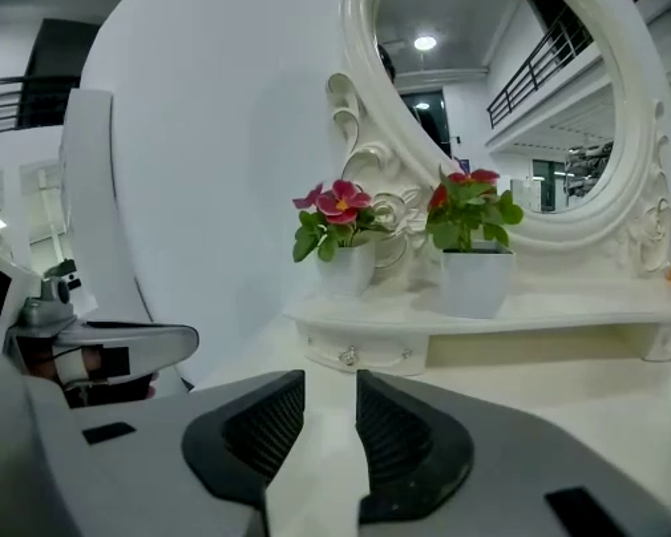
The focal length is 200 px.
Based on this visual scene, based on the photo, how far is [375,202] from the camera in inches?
10.49

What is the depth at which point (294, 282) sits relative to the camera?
0.417 m

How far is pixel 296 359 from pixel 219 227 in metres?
0.367

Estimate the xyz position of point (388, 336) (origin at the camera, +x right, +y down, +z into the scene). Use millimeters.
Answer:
(57, 74, 207)

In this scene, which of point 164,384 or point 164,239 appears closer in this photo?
point 164,239

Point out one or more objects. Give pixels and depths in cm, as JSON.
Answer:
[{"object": "small white knobbed drawer", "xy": [354, 356], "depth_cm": 22.5}]

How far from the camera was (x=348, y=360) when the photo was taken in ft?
0.748

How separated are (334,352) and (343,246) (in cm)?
13.4

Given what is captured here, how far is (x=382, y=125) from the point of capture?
0.232 m

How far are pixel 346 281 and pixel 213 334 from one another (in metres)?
0.618

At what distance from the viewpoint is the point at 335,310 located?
0.752 feet

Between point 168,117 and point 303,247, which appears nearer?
point 303,247

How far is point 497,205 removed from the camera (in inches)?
6.22

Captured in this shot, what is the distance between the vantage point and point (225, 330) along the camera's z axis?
0.579 metres

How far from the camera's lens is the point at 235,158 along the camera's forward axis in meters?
0.374

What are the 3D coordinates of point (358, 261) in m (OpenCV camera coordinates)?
(0.026, -0.009, 0.233)

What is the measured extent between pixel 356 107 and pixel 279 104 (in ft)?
0.560

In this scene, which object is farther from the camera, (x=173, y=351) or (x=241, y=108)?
(x=241, y=108)
